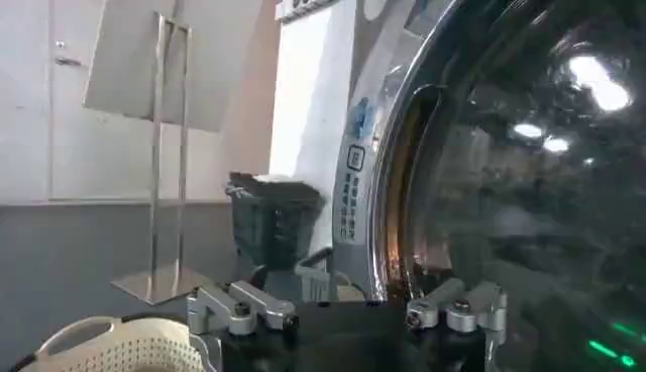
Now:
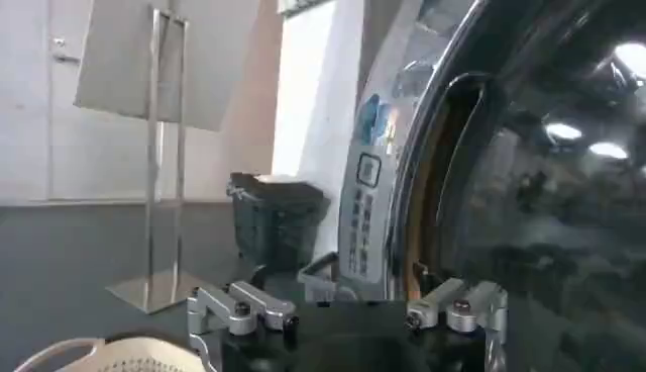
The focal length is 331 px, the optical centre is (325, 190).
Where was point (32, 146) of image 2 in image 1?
[34, 146]
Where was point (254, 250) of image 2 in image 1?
[253, 247]
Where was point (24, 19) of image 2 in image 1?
[27, 22]
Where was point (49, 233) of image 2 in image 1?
[52, 230]
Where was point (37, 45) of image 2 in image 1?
[40, 48]
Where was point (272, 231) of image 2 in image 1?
[270, 229]
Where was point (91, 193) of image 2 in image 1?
[91, 193]
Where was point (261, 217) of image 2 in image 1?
[260, 216]
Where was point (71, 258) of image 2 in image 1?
[75, 254]
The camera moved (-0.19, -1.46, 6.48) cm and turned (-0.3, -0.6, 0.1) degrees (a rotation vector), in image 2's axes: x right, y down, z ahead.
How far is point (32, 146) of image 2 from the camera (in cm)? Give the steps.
In image 1: (34, 146)
Lens distortion: small
Without the rotation = (34, 146) rotated by (0.3, 0.6, -0.1) degrees = (40, 145)
Shift in x = 40 - 32 = 8 px, too small to triangulate
Depth by eye ≈ 239.2 cm
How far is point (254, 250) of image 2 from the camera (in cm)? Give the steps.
In image 1: (253, 247)
Lens distortion: small
Without the rotation = (253, 247) rotated by (0.3, 0.6, -0.1) degrees = (257, 245)
Shift in y = 245 - 250 = -5 px, too small to triangulate
Depth by eye ≈ 152.1 cm
